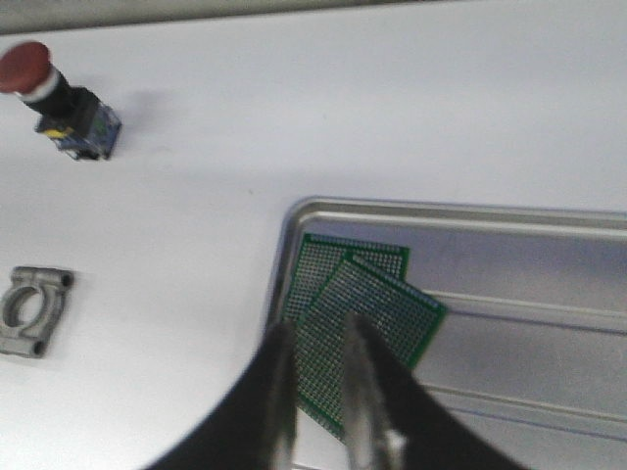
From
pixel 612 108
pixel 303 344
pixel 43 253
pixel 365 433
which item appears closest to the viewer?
pixel 365 433

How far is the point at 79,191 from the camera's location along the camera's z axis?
0.336 m

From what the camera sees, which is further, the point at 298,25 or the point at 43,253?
the point at 298,25

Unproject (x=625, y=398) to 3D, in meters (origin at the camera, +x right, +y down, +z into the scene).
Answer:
(0.134, 0.074, 0.207)

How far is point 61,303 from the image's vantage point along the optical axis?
0.294 metres

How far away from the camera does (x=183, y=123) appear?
0.343 metres

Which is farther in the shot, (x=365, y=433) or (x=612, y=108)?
(x=612, y=108)

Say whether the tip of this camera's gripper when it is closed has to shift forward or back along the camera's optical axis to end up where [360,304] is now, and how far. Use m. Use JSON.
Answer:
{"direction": "forward", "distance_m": 0.134}

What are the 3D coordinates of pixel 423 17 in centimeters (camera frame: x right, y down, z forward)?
(7.8, -14.2, 33.5)

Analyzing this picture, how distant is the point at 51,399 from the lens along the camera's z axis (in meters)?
0.270

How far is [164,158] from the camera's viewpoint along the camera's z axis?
333mm

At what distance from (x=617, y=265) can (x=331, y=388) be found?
5.83 inches

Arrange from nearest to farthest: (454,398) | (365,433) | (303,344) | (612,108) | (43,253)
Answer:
(365,433) → (454,398) → (303,344) → (612,108) → (43,253)

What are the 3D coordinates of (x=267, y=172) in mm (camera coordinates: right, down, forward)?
(-27, -33, 307)

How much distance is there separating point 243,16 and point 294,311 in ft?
0.814

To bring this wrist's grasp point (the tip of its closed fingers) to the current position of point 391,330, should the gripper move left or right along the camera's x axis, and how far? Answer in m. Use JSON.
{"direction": "right", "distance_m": 0.037}

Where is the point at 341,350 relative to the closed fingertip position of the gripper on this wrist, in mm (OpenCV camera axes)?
(12, 31, 126)

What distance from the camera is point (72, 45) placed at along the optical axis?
0.414 metres

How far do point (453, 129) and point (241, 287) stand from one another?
15.6cm

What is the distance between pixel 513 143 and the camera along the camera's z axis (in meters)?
0.275

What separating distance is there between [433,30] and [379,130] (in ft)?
0.282

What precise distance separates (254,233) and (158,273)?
6.3cm

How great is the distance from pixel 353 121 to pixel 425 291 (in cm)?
12.2

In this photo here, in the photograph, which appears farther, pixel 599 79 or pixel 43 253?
pixel 43 253

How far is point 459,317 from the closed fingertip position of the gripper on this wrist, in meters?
0.140

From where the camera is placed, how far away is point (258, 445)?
67 mm

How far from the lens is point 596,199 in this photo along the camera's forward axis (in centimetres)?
24.9
